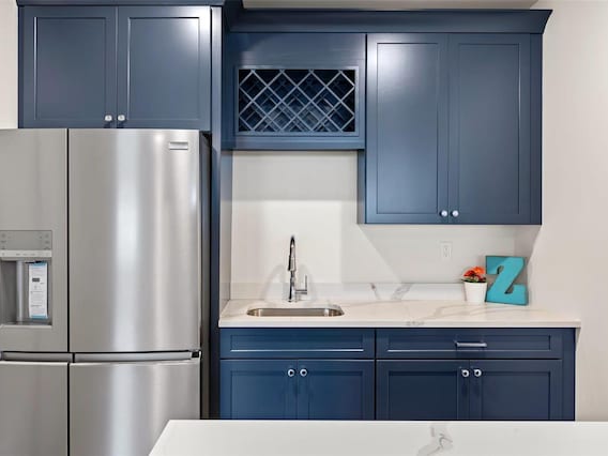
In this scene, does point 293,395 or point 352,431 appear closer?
point 352,431

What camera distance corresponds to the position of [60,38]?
2.44 metres

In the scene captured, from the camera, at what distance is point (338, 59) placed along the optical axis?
275cm

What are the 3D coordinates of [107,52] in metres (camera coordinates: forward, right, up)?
(2.44, -0.86, 0.77)

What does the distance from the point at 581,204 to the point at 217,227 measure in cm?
161

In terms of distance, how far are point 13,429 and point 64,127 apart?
1.27m

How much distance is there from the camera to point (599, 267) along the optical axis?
229 cm

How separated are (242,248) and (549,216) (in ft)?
5.22

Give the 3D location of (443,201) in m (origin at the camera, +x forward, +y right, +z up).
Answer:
(2.75, 0.70, 0.13)

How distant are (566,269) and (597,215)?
36 cm

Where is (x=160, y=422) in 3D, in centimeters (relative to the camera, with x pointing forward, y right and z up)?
(223, -58, -78)

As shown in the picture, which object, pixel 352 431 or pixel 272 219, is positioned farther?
pixel 272 219

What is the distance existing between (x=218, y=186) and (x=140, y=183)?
15.3 inches

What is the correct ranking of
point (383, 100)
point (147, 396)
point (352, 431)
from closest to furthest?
point (352, 431) → point (147, 396) → point (383, 100)

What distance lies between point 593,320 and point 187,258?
1.73 meters

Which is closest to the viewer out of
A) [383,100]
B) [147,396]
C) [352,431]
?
[352,431]

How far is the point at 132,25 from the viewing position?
7.99 feet

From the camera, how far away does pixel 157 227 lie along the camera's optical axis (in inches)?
87.9

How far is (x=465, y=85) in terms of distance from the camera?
2741mm

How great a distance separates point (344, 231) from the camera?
3.06 meters

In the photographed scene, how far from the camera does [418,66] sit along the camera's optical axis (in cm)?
274

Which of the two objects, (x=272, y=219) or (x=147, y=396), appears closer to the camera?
(x=147, y=396)

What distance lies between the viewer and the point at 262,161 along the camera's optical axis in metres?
3.04
